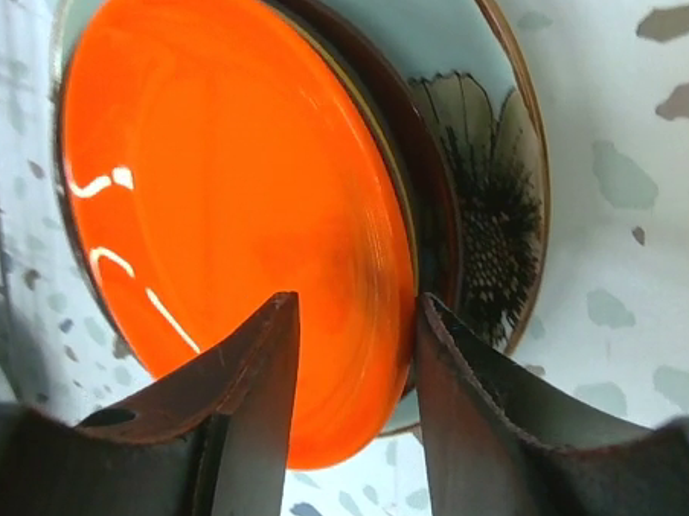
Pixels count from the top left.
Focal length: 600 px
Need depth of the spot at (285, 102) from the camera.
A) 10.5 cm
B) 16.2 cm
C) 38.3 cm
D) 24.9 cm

B) 16.2 cm

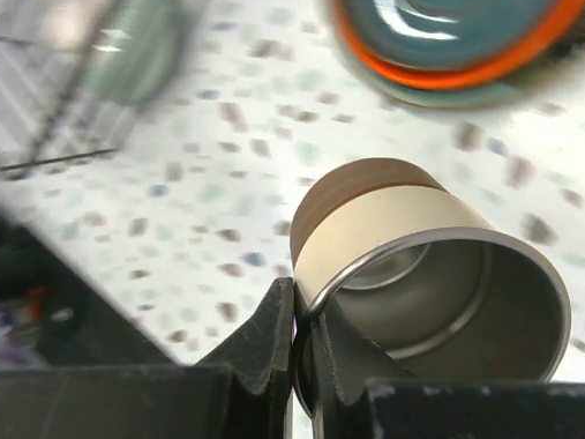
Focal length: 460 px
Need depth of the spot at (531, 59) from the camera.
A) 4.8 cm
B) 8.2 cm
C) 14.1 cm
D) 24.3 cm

D) 24.3 cm

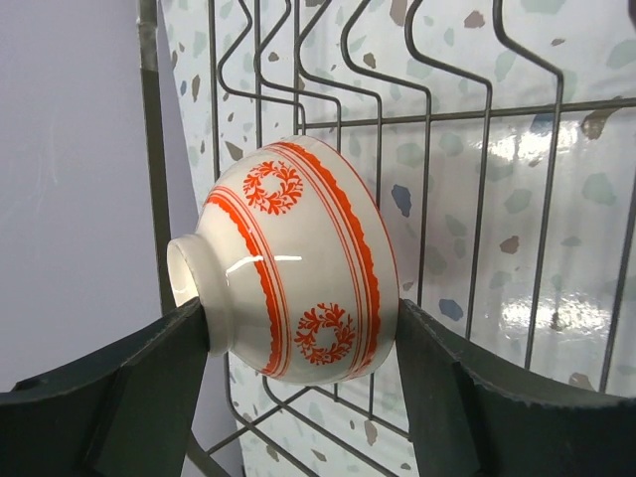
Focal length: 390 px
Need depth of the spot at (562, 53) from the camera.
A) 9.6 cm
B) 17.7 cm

B) 17.7 cm

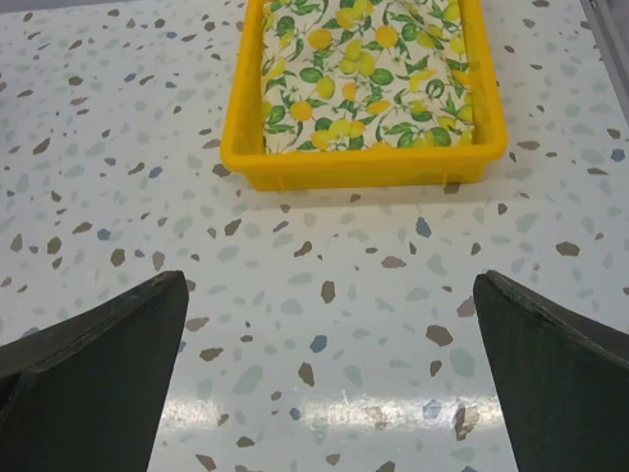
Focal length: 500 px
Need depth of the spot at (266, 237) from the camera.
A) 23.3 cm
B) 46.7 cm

B) 46.7 cm

